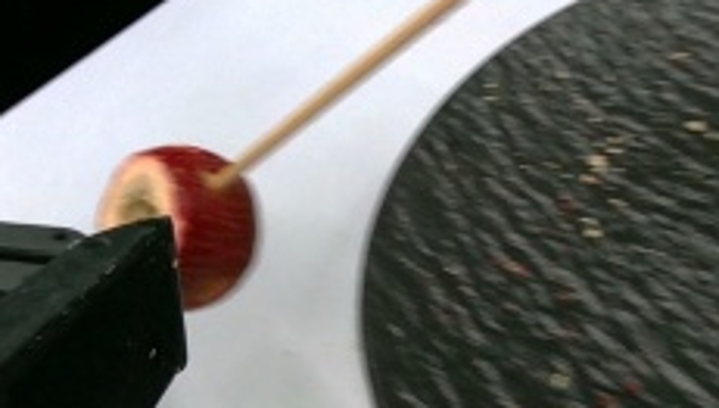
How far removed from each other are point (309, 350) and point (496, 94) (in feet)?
0.330

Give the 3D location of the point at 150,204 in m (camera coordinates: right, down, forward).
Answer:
(-0.036, 0.000, 0.122)

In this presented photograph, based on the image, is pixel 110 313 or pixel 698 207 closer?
pixel 110 313

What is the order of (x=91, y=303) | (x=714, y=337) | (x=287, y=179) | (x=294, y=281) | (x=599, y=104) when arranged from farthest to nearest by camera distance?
(x=287, y=179), (x=294, y=281), (x=599, y=104), (x=714, y=337), (x=91, y=303)

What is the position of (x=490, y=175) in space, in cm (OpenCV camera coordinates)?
(4.0, -0.8, 20.2)

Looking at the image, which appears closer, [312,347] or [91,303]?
[91,303]

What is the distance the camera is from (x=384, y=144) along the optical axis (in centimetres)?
26.1

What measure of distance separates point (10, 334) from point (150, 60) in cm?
36.5

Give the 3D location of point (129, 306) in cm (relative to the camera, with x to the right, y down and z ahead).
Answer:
(-2.7, 1.2, 8.4)

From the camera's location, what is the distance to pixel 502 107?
0.215 metres

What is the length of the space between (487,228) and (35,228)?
112 mm

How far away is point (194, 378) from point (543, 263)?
12.0 cm

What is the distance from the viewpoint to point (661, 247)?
0.545 feet

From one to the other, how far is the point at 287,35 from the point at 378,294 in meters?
0.212

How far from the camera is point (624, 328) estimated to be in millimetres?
156

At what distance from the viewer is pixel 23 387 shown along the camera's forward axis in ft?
0.212

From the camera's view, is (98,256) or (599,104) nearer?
(98,256)

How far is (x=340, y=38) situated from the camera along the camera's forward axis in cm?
33.3

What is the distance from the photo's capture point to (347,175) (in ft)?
0.849

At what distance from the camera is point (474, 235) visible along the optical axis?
191 mm

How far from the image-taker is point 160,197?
11.9 cm

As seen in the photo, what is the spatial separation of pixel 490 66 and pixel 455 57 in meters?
0.057

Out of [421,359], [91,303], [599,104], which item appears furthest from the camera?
[599,104]
